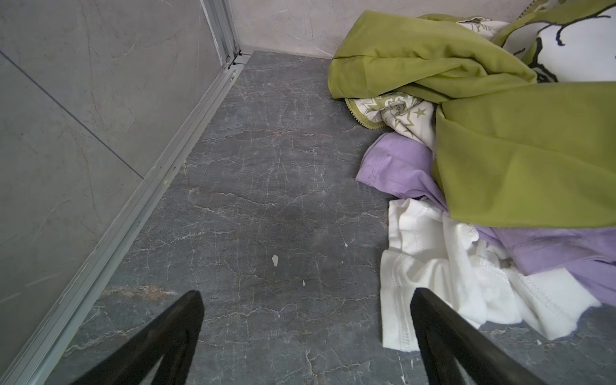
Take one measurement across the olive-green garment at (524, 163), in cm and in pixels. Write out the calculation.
Actual size ≈ 9.6 cm
Edge pixels: (524, 87), (524, 226)
Apparent size = 226 - 87 = 139 px
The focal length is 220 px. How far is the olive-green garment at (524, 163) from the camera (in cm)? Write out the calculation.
Distance = focal length · actual size / apparent size = 220 · 9.6 / 139 = 15.2 cm
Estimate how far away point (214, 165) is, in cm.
26.8
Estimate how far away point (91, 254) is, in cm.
26.1
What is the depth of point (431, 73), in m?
0.20
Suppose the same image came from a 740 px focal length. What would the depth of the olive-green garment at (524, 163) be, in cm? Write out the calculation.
Distance = focal length · actual size / apparent size = 740 · 9.6 / 139 = 51.1 cm
